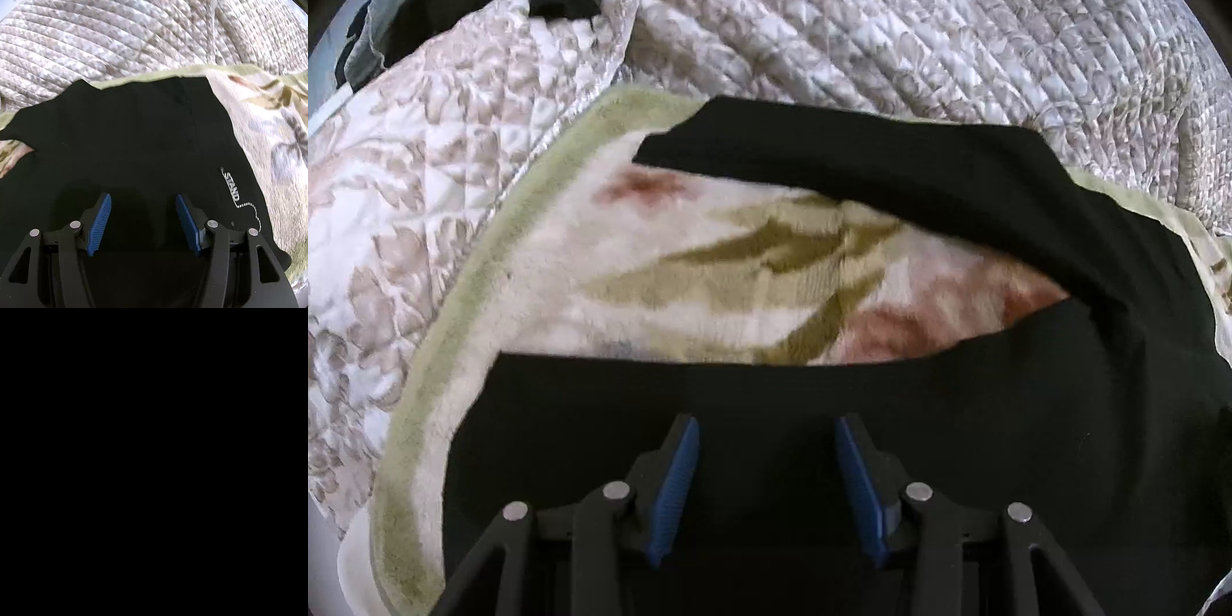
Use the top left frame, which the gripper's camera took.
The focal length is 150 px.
What's the z-distance of point (180, 245) from the camera?
Approx. 9.3 centimeters
What's the z-distance of point (70, 199) from the camera?
Approx. 12.0 centimeters
What's the z-distance of point (265, 158) from the camera?
Approx. 13.2 centimeters
What's the z-distance of point (38, 150) from the camera?
Approx. 15.8 centimeters
What's the z-distance of point (42, 73) from the camera?
Approx. 26.2 centimeters
What's the z-distance of point (237, 87) from the camera?
Approx. 21.1 centimeters
Tell me the distance from the viewpoint to point (61, 246).
Approx. 4.8 centimeters
